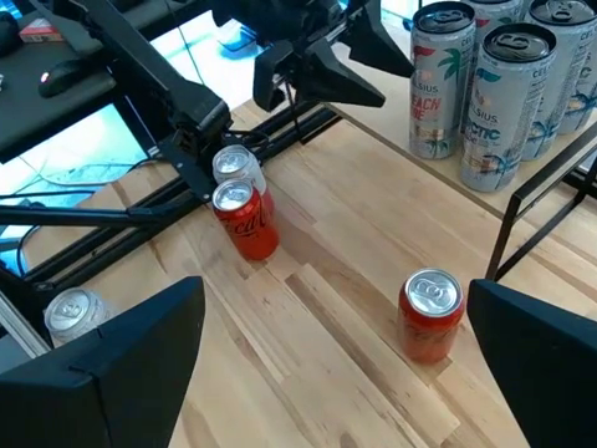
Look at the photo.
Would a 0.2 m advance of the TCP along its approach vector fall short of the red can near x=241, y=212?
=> yes
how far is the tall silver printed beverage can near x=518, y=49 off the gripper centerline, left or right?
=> 0.154 m to the right
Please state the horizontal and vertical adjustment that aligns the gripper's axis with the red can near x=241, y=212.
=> 0.098 m to the left, then 0.113 m down
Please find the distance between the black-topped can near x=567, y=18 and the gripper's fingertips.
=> 0.351 m
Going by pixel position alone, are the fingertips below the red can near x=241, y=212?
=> yes
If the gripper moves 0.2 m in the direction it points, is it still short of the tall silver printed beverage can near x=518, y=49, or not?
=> yes
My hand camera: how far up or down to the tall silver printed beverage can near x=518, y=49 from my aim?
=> 0.074 m up
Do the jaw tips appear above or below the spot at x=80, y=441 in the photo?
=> above
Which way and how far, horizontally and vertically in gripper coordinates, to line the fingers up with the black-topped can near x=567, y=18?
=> 0.202 m to the right, then 0.099 m up
